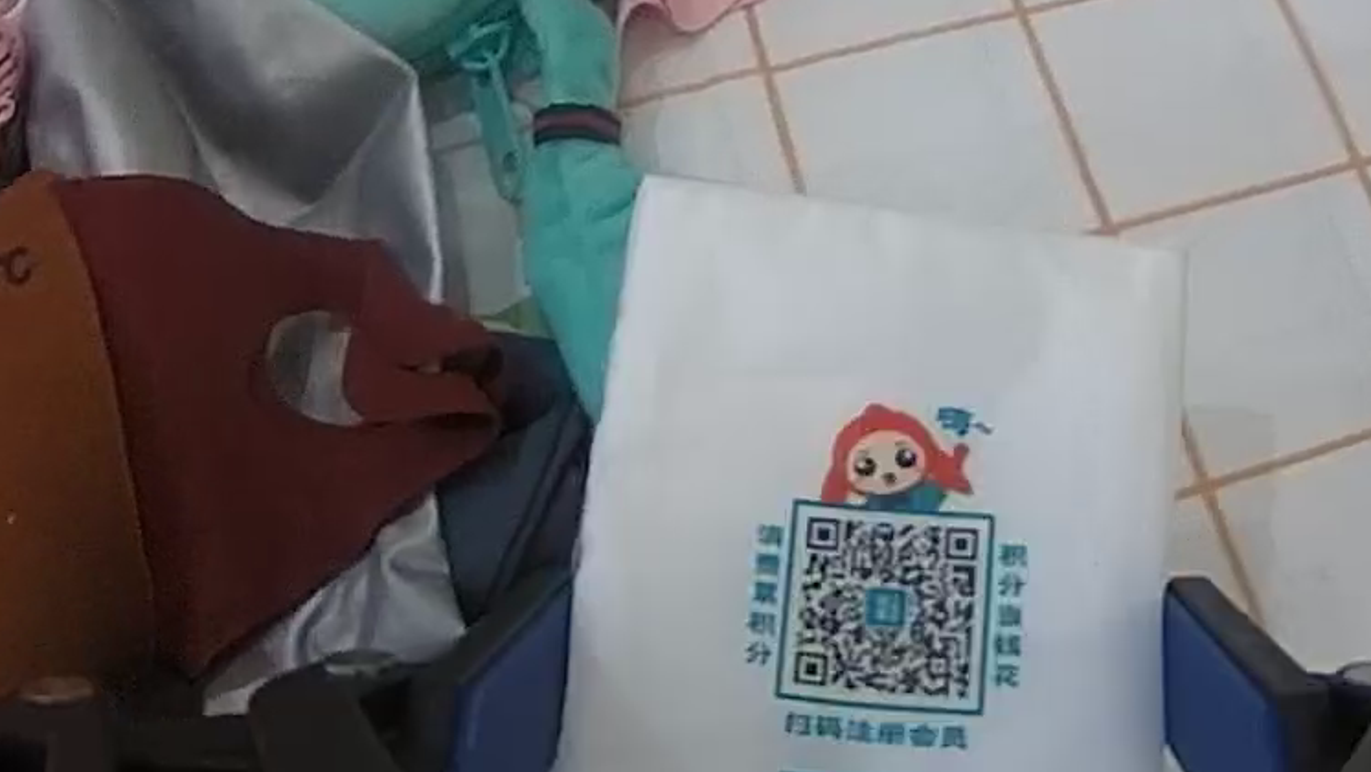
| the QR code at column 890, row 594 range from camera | 13.4 centimetres |
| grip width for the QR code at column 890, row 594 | 1.9 centimetres |
